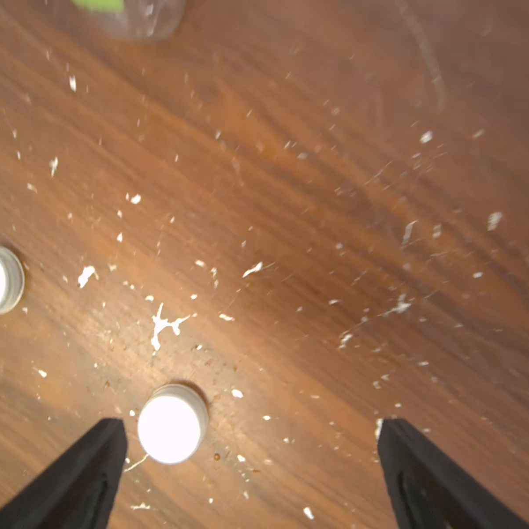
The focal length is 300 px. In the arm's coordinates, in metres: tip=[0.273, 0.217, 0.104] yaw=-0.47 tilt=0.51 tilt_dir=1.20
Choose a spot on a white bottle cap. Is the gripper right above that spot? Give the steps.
White bottle cap: at (173, 415)
Going straight down, the gripper lands at: (248, 361)
Gap right in the picture ≈ -0.044 m
Gap up in the picture ≈ -0.029 m
Picture right, in the arm's axes = (cos(yaw), sin(yaw)) = (cos(-0.47), sin(-0.47)) = (0.892, -0.453)
Picture up, in the arm's axes = (-sin(yaw), cos(yaw)) = (0.453, 0.892)
Move = gap right × picture right + gap up × picture up = -0.044 × (0.892, -0.453) + (-0.029) × (0.453, 0.892) = (-0.052, -0.006) m
Goal = tip + move = (0.273, 0.217) + (-0.052, -0.006) = (0.221, 0.211) m
Distance to move = √((-0.052)² + (-0.006)²) = 0.052 m
Lined up (within 0.02 m)? 0.052 ≥ 0.02, so no
